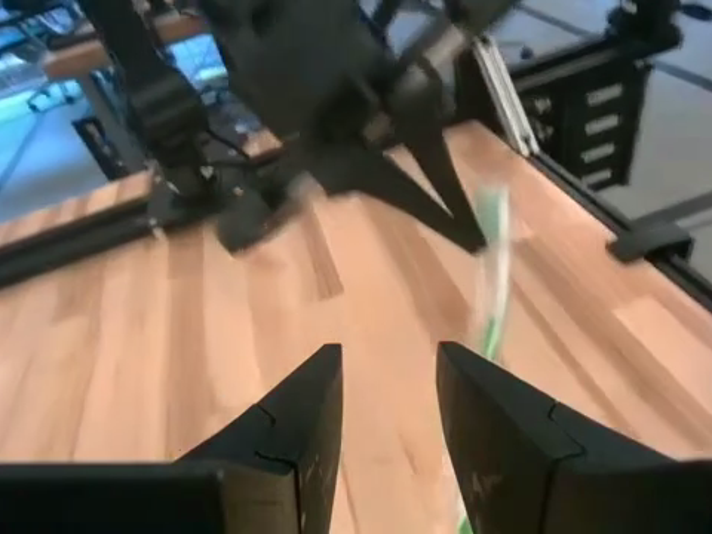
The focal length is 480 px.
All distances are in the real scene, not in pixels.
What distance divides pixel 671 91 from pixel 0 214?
3.54 metres

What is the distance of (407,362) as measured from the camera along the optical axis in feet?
1.18

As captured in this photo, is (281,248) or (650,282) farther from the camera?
(281,248)

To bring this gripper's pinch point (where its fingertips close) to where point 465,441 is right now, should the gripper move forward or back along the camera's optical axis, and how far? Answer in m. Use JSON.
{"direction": "back", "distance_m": 0.022}

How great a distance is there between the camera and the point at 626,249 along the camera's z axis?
383 mm

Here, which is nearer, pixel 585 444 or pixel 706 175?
pixel 585 444

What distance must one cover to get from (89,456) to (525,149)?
0.50 m

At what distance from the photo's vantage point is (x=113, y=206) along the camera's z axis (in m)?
0.62

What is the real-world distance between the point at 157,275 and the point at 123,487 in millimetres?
523

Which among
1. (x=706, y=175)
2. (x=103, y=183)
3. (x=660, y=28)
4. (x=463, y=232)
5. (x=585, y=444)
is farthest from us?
(x=103, y=183)

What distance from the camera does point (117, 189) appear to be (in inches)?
27.53

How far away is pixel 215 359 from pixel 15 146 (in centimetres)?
405.2

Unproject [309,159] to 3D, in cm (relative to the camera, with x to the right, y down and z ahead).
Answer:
(-2.1, -4.9, 21.9)

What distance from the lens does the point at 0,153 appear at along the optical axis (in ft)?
11.39

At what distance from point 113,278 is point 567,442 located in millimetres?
561

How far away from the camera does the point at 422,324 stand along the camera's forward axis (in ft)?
1.26

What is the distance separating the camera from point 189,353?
0.42m

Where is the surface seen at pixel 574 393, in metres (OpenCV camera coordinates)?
(0.142, 0.082, 0.311)

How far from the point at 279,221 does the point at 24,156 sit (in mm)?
3895

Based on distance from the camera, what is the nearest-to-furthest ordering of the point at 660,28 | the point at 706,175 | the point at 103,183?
the point at 660,28, the point at 706,175, the point at 103,183

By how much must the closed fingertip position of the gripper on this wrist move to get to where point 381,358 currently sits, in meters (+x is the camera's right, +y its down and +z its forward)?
(0.011, 0.050, 0.259)

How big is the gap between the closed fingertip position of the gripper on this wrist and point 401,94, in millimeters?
138

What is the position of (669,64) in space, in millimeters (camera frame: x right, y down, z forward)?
(1544, -997, 2369)

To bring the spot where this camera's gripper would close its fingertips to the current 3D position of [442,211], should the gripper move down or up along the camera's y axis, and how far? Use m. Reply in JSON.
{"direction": "up", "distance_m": 0.047}

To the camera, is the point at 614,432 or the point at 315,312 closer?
the point at 614,432

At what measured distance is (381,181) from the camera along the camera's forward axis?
22.2 centimetres

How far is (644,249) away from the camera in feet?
1.23
